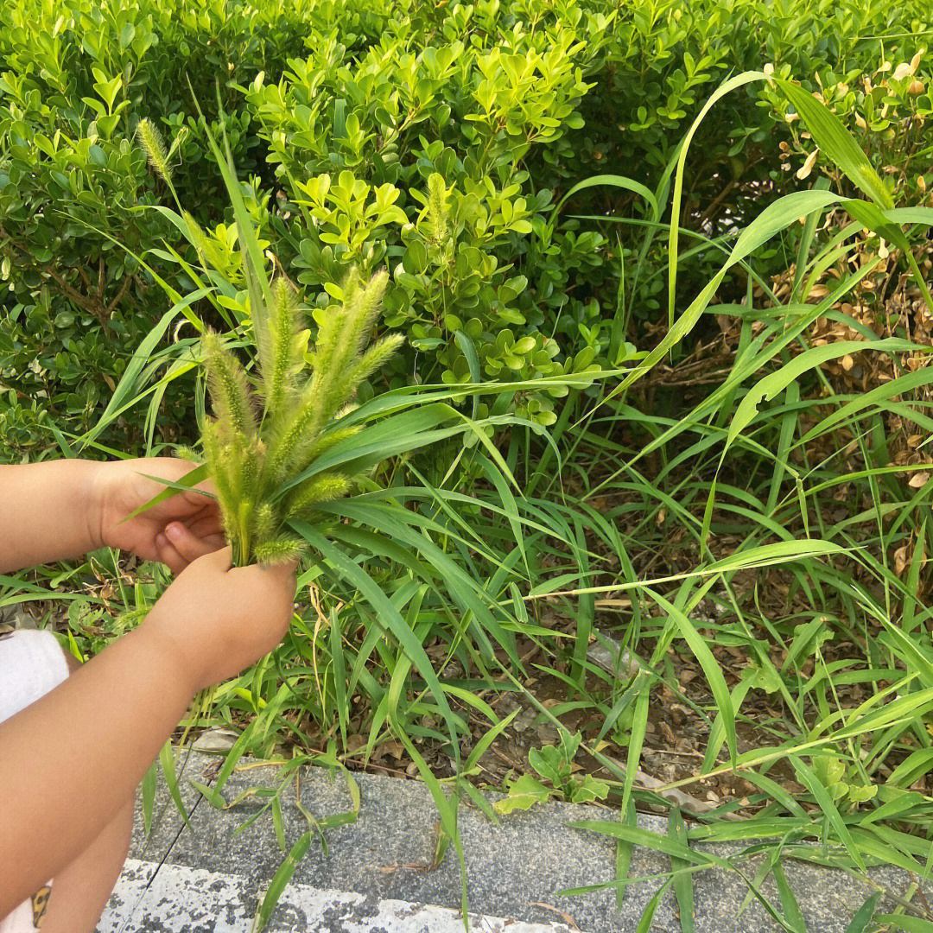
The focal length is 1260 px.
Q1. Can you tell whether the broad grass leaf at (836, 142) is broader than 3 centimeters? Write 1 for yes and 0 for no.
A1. 0

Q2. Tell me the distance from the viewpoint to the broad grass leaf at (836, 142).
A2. I'd estimate 71.8 centimeters.

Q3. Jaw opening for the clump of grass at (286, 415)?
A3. I'd put it at 8.2 centimeters.

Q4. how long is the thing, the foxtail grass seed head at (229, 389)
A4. About 6.1 centimeters, I think.

